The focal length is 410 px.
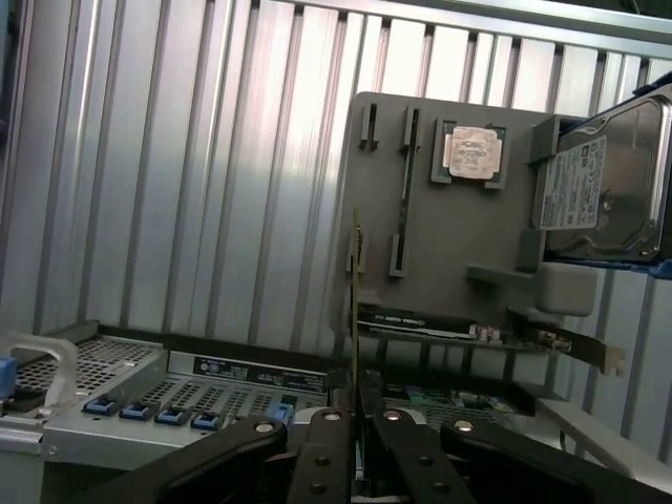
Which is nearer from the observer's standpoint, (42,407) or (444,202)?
(42,407)

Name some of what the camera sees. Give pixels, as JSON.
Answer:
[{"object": "ram", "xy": [355, 306]}]

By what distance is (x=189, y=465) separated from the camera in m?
0.083

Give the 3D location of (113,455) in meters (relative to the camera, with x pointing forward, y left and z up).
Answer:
(0.209, 0.113, -0.101)

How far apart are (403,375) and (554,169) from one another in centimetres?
21.4

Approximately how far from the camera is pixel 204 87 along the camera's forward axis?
1.218 ft

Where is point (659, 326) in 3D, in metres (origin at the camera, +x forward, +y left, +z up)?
(0.384, -0.306, -0.065)

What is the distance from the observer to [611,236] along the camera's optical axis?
0.252 metres

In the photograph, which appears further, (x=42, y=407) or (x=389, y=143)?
(x=389, y=143)

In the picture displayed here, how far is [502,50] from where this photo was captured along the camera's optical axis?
372 millimetres

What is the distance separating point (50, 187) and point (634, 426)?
58.6 centimetres

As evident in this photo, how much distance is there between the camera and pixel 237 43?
0.371 metres

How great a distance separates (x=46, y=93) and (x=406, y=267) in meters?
0.357

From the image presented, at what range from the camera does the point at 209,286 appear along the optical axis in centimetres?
37.4

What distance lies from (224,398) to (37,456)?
0.431 feet

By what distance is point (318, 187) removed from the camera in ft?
1.226

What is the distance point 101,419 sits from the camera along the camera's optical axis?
0.224 meters
